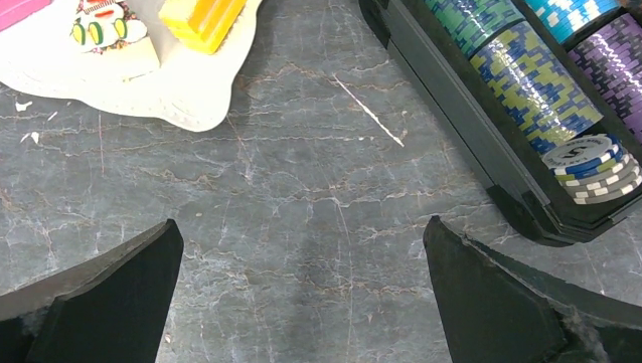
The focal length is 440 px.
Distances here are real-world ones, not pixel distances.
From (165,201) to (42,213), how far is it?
0.077 metres

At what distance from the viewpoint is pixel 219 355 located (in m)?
0.249

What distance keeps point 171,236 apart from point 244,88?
174 millimetres

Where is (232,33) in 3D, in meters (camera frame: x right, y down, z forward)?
(-0.058, -0.098, 0.285)

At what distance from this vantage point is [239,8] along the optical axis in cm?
28.5

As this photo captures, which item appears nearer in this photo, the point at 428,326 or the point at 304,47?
the point at 428,326

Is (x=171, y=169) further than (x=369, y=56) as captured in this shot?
No

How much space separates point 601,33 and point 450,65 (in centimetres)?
8.1

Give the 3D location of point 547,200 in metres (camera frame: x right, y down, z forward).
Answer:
(0.117, 0.010, 0.228)

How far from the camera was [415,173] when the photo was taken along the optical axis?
0.282 m

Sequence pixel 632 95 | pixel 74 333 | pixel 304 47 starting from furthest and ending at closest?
1. pixel 304 47
2. pixel 632 95
3. pixel 74 333

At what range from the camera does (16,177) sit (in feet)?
0.887

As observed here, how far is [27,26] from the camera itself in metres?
0.292

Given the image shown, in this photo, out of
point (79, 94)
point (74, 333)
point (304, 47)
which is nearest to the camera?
point (74, 333)

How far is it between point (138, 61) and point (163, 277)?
0.191 metres

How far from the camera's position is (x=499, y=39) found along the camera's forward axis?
235 mm

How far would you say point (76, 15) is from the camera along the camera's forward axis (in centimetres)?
25.7

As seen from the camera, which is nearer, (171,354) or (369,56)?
(171,354)

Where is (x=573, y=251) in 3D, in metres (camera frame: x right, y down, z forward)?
(0.156, 0.044, 0.274)

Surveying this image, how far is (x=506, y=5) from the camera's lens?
0.783 ft

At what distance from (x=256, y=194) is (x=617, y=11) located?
0.232 m

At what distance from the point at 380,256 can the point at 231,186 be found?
103 mm

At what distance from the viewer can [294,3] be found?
31.2 cm
